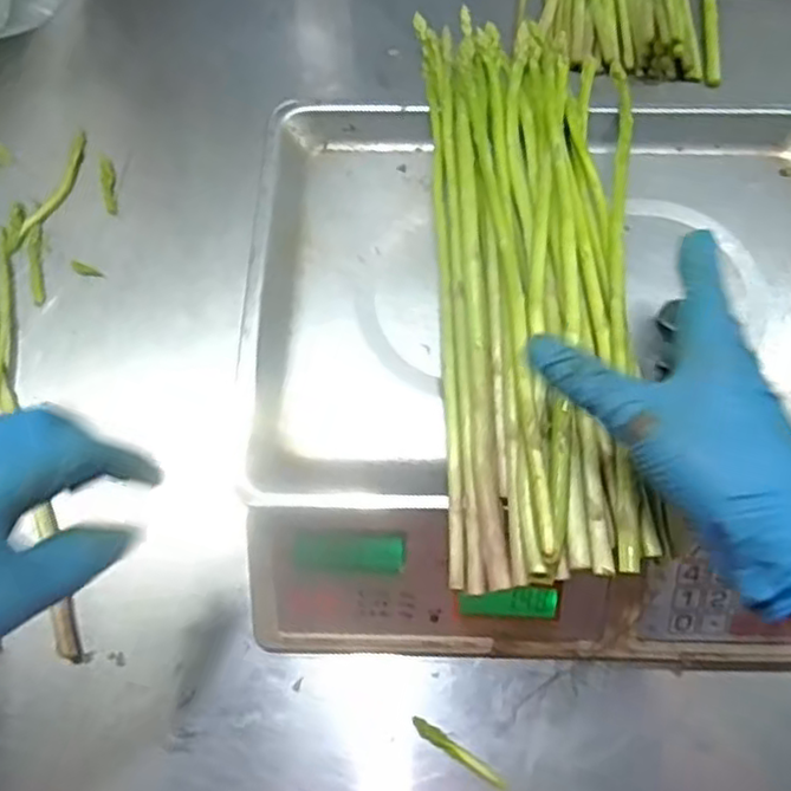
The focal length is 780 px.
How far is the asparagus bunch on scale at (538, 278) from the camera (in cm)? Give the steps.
Edges: (527, 21), (561, 579)
Physical size ≈ 29.2 cm
Size in the image = sqrt((561 - 527)^2 + (579 - 21)^2) = 559 px
Depth = focal length * physical size / size in the image = 780 * 29.2 / 559 = 40.7 cm
